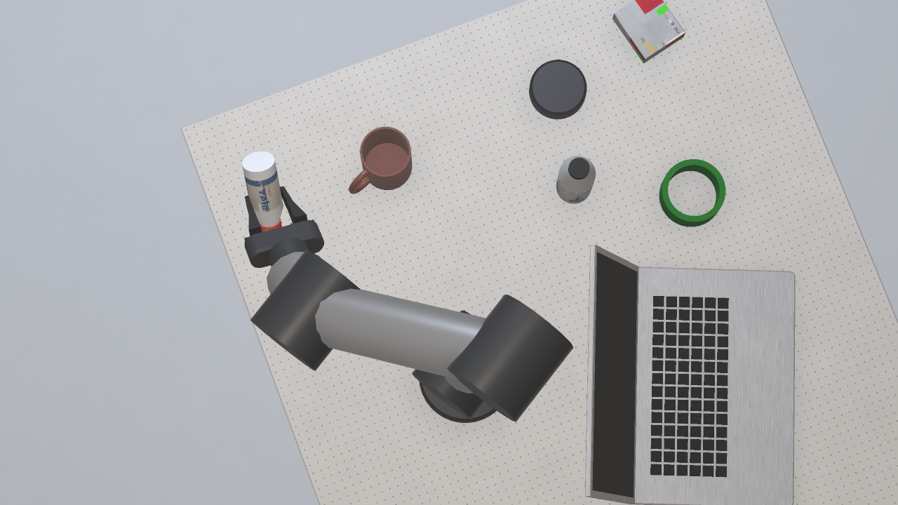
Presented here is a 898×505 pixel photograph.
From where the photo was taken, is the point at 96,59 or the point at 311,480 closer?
the point at 311,480

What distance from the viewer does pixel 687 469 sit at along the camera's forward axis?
11.102 feet

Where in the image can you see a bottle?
(575, 179)

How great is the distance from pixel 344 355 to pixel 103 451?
3.278 feet

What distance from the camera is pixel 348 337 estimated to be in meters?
2.850

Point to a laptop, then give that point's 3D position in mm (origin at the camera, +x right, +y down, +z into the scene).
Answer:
[689,384], at (353, 194, 3403)

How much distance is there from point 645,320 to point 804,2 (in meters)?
1.198

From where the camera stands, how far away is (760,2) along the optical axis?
3.501 metres

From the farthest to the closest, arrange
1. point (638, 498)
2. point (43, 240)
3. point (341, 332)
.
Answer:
1. point (43, 240)
2. point (638, 498)
3. point (341, 332)

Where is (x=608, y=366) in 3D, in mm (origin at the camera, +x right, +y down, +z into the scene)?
(225, 161, 3274)

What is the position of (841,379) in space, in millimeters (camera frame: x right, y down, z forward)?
(577, 186, 3417)

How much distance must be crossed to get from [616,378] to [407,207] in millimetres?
415

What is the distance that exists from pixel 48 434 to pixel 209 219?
49.5 centimetres

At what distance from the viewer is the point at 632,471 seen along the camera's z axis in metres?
3.369

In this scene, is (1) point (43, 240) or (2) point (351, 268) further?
(1) point (43, 240)

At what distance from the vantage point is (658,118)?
3.475 metres

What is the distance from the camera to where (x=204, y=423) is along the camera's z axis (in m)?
4.279

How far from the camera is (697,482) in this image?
133.16 inches

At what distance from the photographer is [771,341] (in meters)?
3.413
